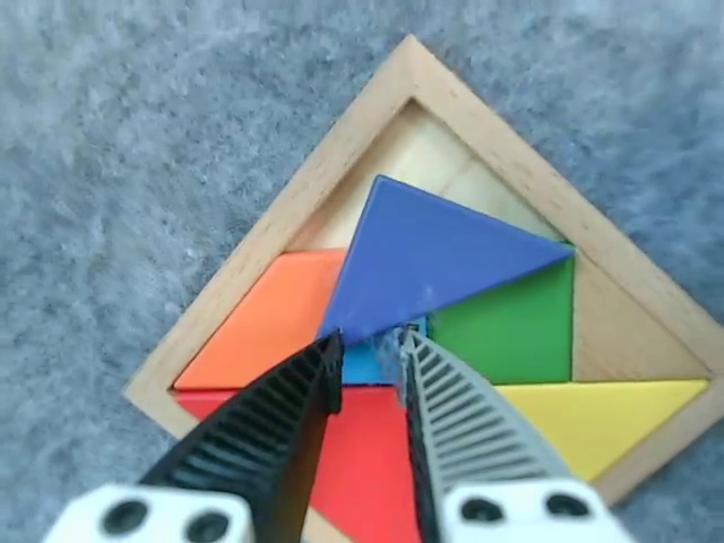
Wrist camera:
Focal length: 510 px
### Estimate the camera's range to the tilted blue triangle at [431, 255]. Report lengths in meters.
0.112 meters.

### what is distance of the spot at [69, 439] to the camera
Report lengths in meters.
0.155 meters.

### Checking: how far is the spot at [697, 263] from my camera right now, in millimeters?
129 millimeters.

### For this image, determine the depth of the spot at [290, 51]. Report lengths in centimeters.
12.6 centimeters.

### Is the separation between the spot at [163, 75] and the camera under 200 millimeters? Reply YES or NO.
YES.

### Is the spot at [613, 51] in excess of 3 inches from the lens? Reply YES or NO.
YES.

